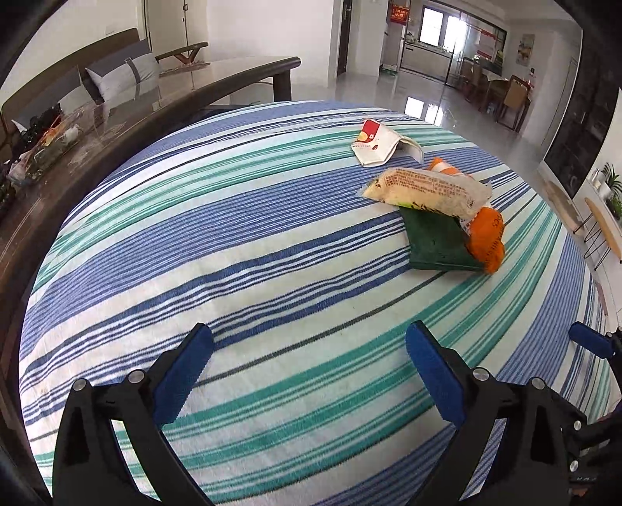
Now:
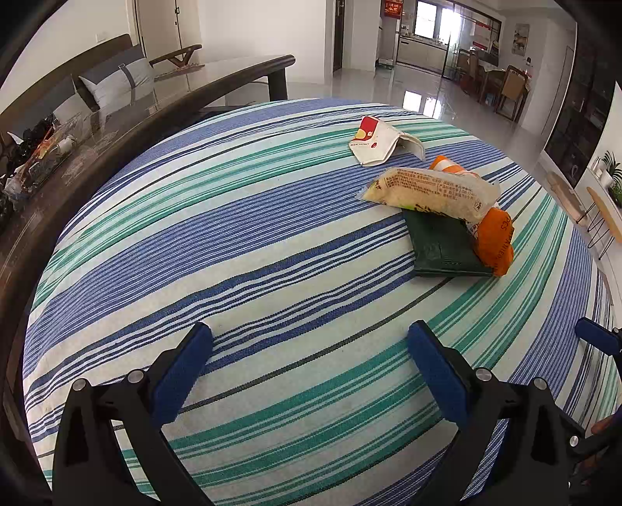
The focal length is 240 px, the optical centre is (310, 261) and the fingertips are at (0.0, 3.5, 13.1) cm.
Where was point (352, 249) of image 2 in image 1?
[352, 241]
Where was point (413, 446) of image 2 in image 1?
[407, 430]
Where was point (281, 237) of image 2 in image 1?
[285, 228]
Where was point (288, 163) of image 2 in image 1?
[292, 160]
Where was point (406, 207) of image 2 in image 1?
[404, 205]
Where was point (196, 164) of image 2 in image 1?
[203, 158]
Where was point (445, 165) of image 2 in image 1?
[442, 167]
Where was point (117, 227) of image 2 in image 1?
[123, 214]
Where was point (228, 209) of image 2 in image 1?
[234, 201]
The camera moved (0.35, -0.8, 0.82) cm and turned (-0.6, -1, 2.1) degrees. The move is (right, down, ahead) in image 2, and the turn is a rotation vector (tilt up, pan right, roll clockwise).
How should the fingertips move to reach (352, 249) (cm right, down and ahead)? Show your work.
In image 1: (352, 241)
Lens distortion: small
Without the rotation = (352, 241) rotated by (0.6, 1, -2.1) degrees = (356, 237)
Disparity in y = 237 − 249 = -12 px
Pixels from centre = 237 − 261 = -24 px
Depth = (focal length × move down − pixels from centre × move ahead) ÷ disparity = (240 × (-0.8) − (-24) × 0.82) ÷ (-12) = (-192 − (-19.68)) ÷ (-12) = -172.32 ÷ (-12) = 14.4 cm
Right of the camera = (x − centre x) × depth ÷ focal length = (352 − 310) × 14.4 ÷ 240 = 2.5 cm
Down from the camera = (y − centre y) × depth ÷ focal length = (249 − 261) × 14.4 ÷ 240 = -0.7 cm
From the fingertips = (right, down, depth) − fingertips = (2.5, -0.7, 14.4) − (0.0, 3.5, 13.1) = (2.5, -4.2, 1.3) cm
Between the fingers? no
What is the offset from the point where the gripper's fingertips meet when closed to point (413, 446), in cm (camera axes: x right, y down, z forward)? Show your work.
In image 1: (407, 430)
Lens distortion: too large to triangulate
Depth by eye ≈ 7.8 cm
Right of the camera ≈ 4.7 cm
Down from the camera ≈ 8.6 cm
From the fingertips = (right, down, depth) − fingertips = (4.7, 8.6, 7.8) − (0.0, 3.5, 13.1) = (4.7, 5.1, -5.3) cm
Between the fingers? no
